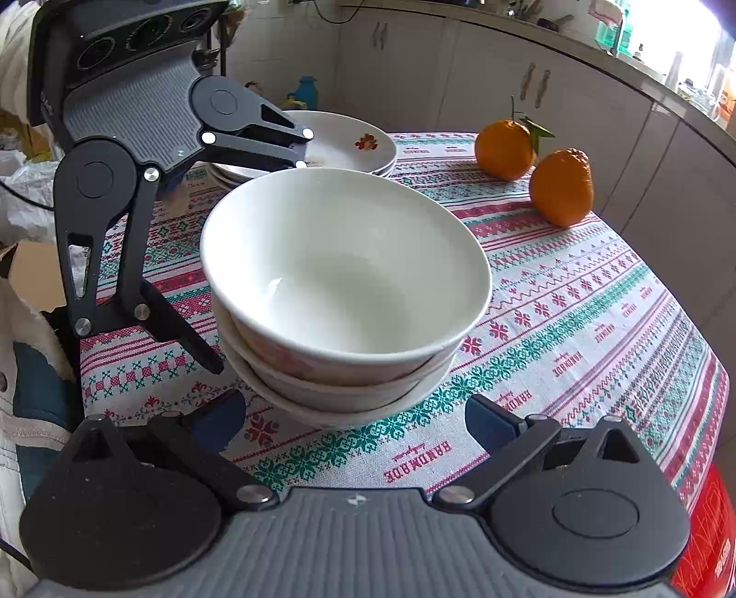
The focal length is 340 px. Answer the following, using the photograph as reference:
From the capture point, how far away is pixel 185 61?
0.425ft

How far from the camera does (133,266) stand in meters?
0.121

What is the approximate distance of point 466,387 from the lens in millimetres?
199

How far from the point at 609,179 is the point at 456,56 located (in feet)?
2.325

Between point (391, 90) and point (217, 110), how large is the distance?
151.0 cm

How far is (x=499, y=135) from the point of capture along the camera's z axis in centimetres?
35.2

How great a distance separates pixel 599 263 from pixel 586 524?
37.4 centimetres

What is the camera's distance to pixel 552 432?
80 mm

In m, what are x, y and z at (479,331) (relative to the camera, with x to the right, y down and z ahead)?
(0.086, 0.011, 0.228)

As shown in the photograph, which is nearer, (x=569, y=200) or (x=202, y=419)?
(x=202, y=419)

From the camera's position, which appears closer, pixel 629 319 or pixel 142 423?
pixel 142 423

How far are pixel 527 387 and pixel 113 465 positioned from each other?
22.3 cm

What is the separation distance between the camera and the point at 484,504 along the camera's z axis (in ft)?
0.181

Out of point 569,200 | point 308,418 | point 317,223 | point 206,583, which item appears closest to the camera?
point 206,583

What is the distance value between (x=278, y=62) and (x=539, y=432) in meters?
1.920

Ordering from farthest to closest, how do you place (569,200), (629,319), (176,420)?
(569,200) → (629,319) → (176,420)

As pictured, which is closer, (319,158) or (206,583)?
(206,583)

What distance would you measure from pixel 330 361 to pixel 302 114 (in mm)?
352

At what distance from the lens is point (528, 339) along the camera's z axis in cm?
22.9

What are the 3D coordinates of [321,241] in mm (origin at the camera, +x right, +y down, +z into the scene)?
(-15, -33, 149)

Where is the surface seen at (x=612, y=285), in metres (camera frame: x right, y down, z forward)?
(0.275, -0.032, 0.293)

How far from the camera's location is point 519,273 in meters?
0.276

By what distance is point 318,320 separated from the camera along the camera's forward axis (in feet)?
0.461
